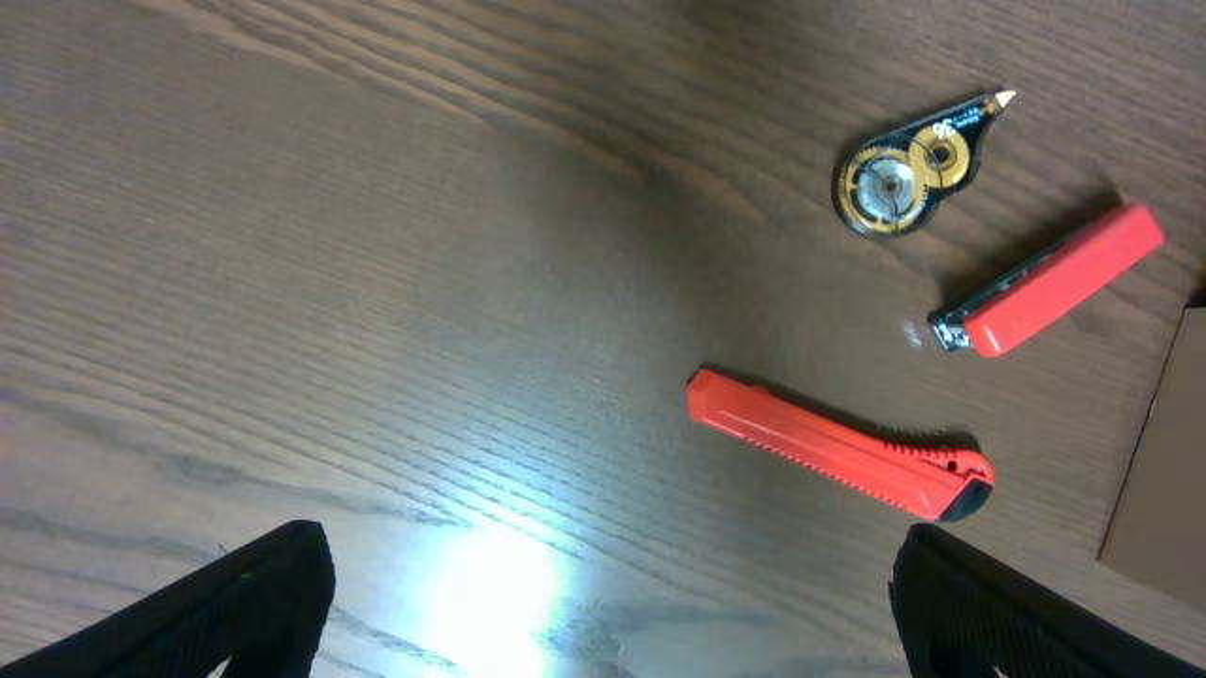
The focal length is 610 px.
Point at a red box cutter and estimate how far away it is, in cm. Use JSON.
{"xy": [935, 481], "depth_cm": 28.1}
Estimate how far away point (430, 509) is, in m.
0.290
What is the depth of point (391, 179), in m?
0.286
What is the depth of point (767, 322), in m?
0.293
